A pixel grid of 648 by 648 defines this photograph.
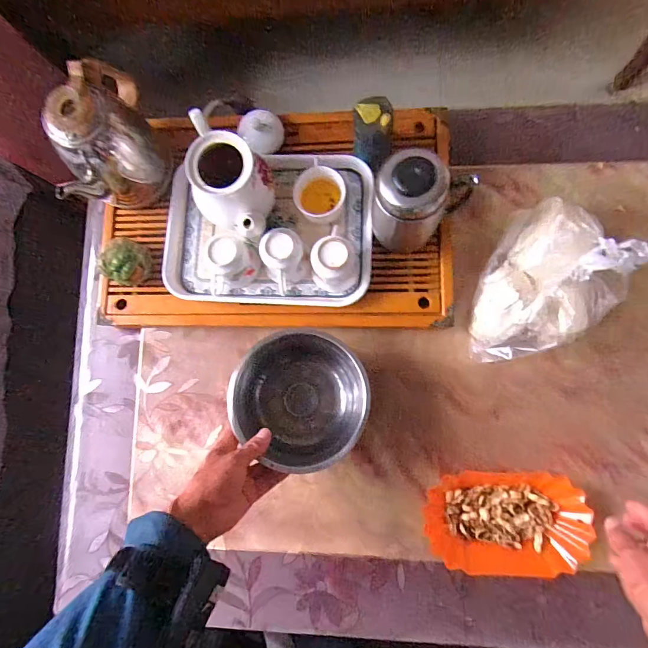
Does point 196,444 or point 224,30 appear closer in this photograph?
point 196,444

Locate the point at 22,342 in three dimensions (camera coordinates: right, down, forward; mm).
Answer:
(-722, 45, 909)

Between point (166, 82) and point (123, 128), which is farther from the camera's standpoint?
point (166, 82)

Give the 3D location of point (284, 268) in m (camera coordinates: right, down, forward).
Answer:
(-0.054, -0.076, 0.526)

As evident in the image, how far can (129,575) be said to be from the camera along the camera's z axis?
33.8 cm

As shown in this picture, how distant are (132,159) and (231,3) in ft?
3.331

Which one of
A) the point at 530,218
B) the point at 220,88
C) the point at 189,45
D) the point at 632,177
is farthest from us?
the point at 220,88

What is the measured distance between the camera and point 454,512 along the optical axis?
54.7cm

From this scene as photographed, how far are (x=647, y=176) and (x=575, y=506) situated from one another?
0.505 meters

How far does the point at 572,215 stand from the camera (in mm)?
459

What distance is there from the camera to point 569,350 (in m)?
0.572

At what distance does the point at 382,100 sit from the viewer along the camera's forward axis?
0.504 meters

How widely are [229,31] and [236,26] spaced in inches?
1.09

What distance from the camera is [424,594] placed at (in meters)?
0.550

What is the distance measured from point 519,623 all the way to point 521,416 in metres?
0.280

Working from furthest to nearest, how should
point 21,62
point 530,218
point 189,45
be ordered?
point 189,45 → point 21,62 → point 530,218

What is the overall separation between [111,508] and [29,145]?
88.5 cm

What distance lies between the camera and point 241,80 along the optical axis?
1.369m

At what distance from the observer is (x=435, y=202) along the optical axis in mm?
426

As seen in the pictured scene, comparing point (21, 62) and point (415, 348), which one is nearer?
point (415, 348)

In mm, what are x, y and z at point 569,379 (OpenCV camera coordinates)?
(369, 84, 569)

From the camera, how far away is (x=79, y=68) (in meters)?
0.478

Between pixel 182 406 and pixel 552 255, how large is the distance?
22.61 inches
